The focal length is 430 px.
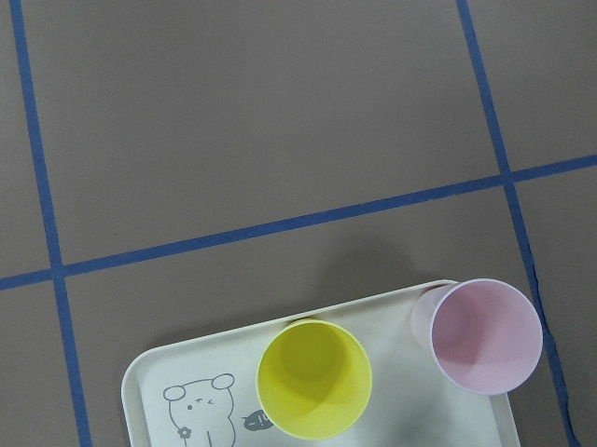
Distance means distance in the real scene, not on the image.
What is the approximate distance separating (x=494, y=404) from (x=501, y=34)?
32.9 centimetres

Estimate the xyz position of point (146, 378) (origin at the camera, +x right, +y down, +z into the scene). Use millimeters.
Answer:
(-127, 127, 362)

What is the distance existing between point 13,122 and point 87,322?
0.188 metres

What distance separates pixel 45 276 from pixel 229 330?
163mm

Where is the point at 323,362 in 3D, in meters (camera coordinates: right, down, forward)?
(0.020, 0.115, 0.365)

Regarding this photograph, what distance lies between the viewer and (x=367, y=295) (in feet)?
1.226

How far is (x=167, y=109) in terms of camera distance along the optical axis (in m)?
0.384

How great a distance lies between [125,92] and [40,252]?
0.516 feet

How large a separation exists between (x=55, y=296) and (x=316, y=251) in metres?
0.225

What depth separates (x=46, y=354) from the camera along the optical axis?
1.192 feet

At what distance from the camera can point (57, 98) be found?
15.07 inches

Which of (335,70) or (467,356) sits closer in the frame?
(467,356)

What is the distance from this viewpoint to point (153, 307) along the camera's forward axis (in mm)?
369

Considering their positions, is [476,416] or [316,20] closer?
[476,416]

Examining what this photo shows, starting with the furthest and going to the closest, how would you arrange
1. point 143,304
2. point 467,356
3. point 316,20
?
point 316,20 → point 143,304 → point 467,356

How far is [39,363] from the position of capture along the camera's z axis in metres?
0.362

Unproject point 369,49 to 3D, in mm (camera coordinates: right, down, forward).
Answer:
(64, -160, 393)

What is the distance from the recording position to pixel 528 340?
0.982 feet

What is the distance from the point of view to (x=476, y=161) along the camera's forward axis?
386 millimetres

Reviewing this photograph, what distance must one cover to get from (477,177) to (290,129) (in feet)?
0.560

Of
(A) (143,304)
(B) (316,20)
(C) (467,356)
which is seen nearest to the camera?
(C) (467,356)

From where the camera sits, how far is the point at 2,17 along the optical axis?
0.388 meters

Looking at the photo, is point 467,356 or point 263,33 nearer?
point 467,356
